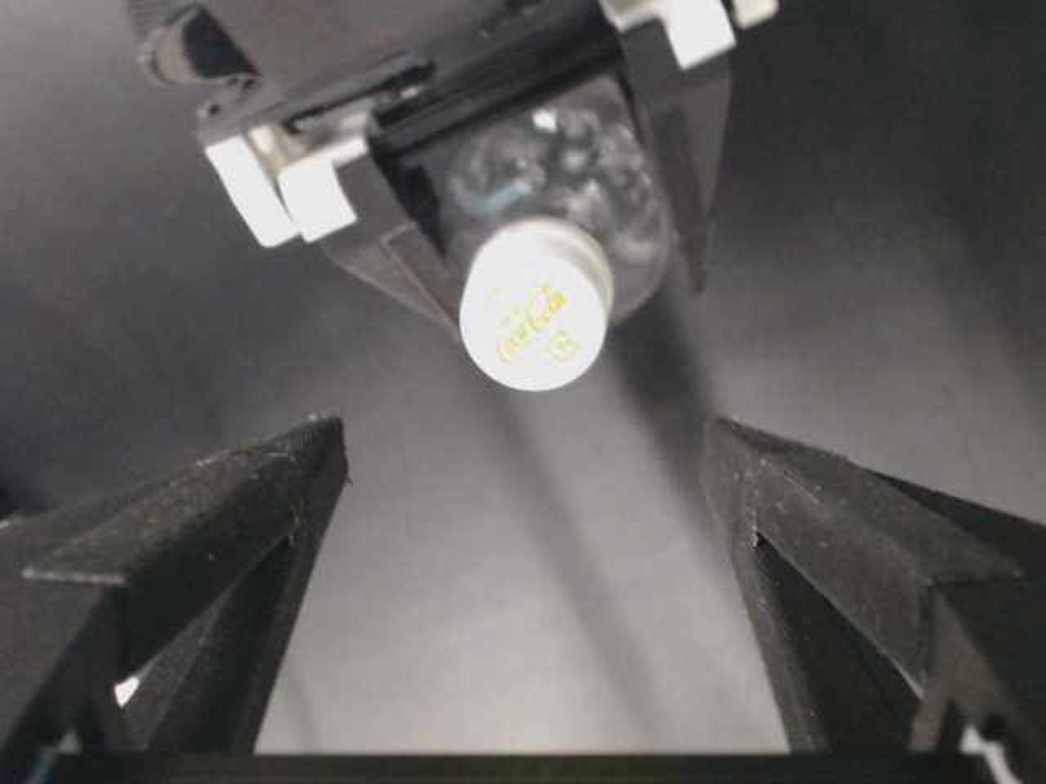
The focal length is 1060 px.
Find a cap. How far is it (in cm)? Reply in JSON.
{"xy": [535, 327], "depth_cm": 21.7}
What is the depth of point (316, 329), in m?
0.433
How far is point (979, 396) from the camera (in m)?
0.411
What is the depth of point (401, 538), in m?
0.465
